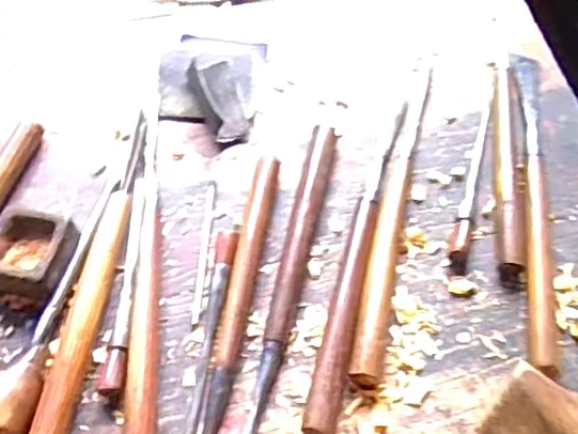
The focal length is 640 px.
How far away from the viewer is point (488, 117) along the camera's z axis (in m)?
0.47

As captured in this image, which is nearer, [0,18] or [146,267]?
[146,267]

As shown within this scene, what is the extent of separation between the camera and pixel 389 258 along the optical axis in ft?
1.31

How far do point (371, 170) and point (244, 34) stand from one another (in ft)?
0.54

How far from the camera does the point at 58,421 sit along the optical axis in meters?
0.34

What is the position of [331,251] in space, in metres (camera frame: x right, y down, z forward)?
(0.028, 0.023, 0.418)

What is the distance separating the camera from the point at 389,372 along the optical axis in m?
0.37

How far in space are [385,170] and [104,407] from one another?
0.23 m

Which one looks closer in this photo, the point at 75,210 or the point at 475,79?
the point at 75,210

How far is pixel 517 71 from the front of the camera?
1.608 ft

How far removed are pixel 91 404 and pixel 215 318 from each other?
0.08 metres

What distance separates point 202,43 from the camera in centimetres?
50.6

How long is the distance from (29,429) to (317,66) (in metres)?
0.32

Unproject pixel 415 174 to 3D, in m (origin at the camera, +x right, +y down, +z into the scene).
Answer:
(0.088, -0.029, 0.448)

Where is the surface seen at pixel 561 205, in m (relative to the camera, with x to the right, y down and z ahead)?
(0.186, -0.008, 0.436)

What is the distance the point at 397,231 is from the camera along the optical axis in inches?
16.35

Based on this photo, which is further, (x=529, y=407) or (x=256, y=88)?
(x=256, y=88)

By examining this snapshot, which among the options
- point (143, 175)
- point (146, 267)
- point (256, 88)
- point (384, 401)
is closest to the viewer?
point (384, 401)

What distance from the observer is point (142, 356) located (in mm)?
363

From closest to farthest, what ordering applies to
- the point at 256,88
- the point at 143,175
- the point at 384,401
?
the point at 384,401, the point at 143,175, the point at 256,88

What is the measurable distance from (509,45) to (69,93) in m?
0.34

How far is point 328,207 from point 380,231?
0.139 ft

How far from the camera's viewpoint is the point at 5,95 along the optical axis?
0.48 metres
